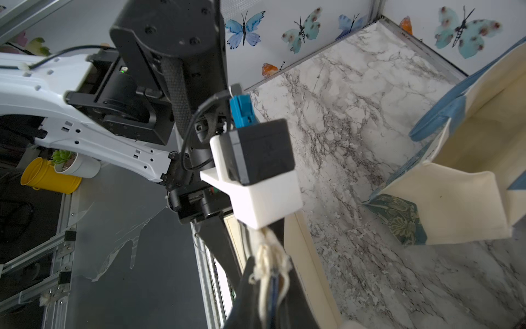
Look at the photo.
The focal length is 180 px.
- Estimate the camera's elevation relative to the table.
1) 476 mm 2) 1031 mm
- 1
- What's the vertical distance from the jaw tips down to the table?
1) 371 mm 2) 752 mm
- 1
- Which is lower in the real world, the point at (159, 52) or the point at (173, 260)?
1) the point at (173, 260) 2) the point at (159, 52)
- 1
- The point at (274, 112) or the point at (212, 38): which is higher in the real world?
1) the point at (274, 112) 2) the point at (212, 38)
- 2
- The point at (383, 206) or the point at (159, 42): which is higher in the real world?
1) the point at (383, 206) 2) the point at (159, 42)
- 2
